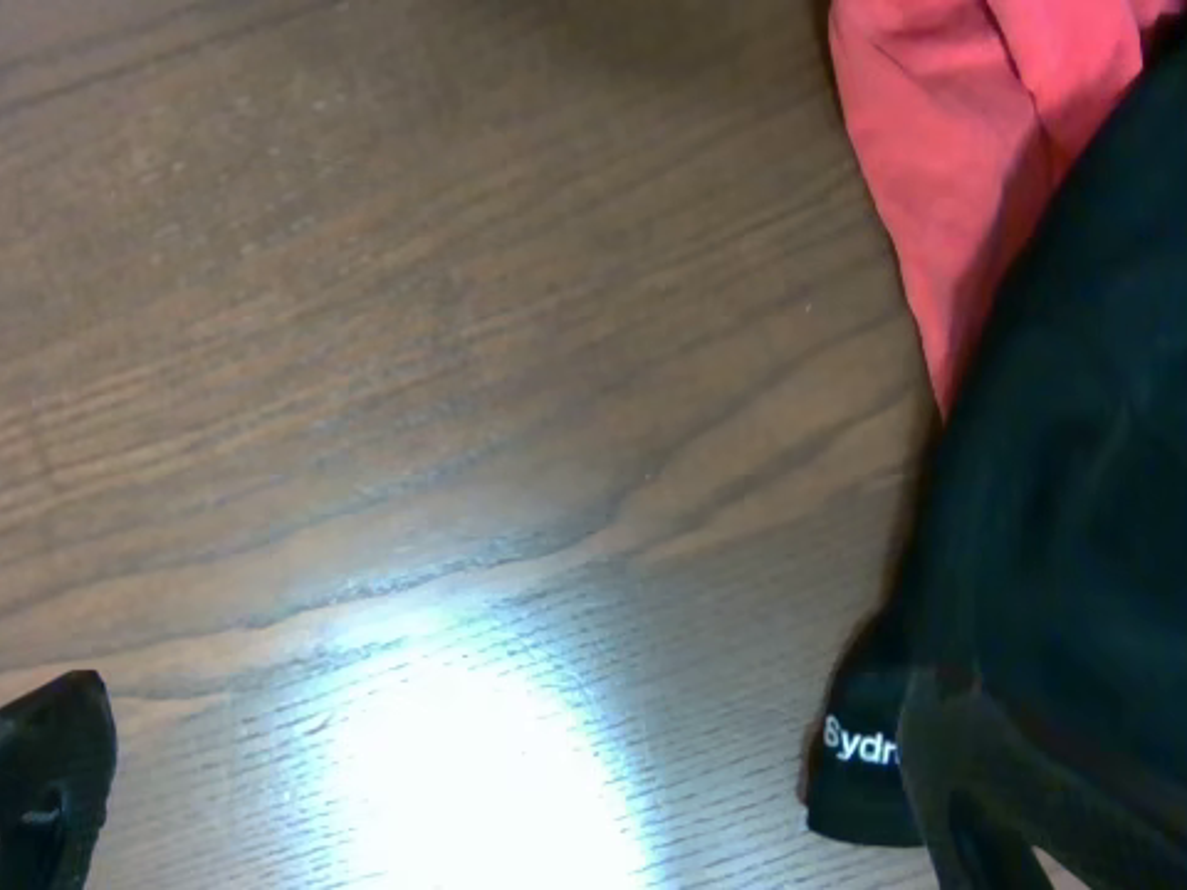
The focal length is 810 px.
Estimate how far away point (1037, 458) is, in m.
0.227
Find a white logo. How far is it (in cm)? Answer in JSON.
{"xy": [871, 745], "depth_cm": 25.0}
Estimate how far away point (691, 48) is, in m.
0.233
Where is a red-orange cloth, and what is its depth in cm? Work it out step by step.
Pixel: (982, 82)
Edges: (835, 67), (1047, 194)
Span in pixels = sqrt((1047 - 835)^2 + (194 - 67)^2) = 247 px
Actual span: about 7.1 cm
Depth = focal length * actual span / span in pixels = 810 * 7.1 / 247 = 23.3 cm
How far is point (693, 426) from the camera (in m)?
0.249
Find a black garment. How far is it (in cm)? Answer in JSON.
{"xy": [1086, 542], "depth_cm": 23.1}
